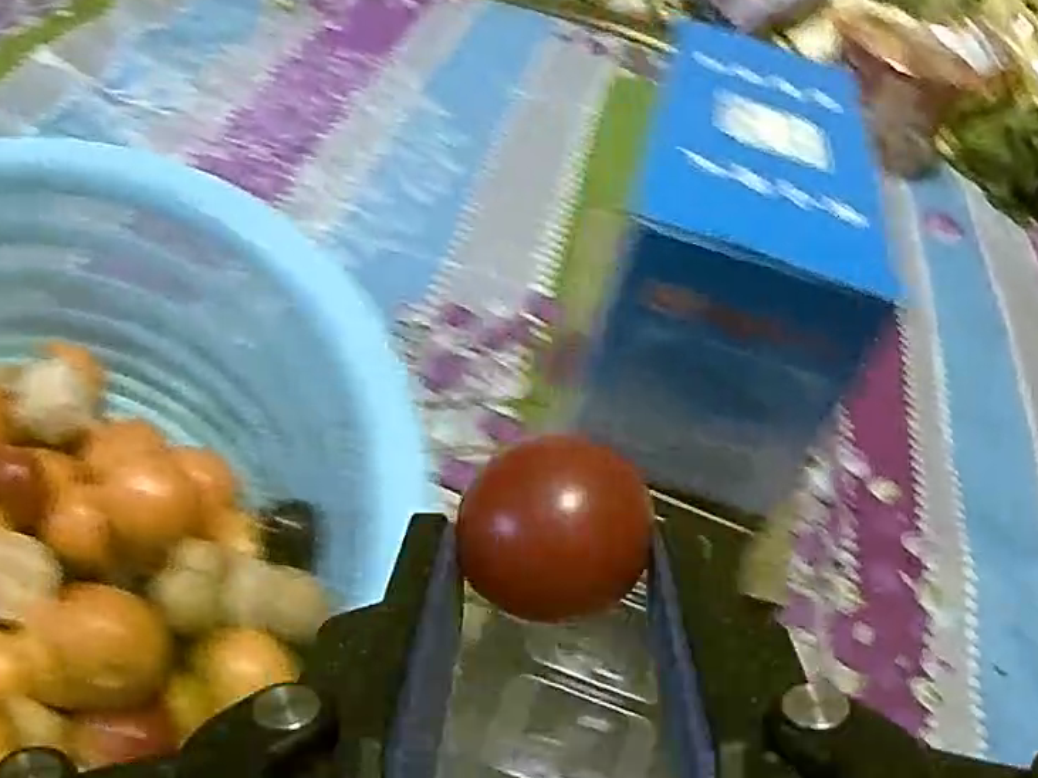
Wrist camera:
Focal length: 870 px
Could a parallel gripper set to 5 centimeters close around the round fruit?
yes

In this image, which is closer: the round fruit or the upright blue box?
the round fruit

